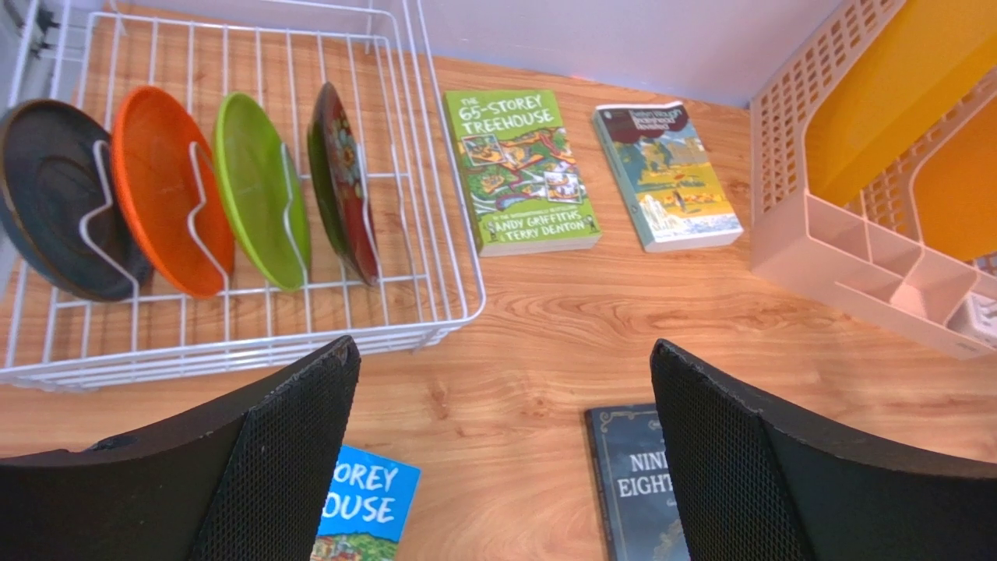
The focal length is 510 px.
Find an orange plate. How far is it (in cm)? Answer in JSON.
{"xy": [153, 133], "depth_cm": 34.1}
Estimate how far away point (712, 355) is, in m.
0.54
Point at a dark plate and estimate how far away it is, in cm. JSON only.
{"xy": [354, 224], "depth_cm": 35.7}
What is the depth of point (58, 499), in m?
0.05
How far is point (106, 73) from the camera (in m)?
0.47
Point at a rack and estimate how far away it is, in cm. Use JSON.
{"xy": [160, 336], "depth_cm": 38.8}
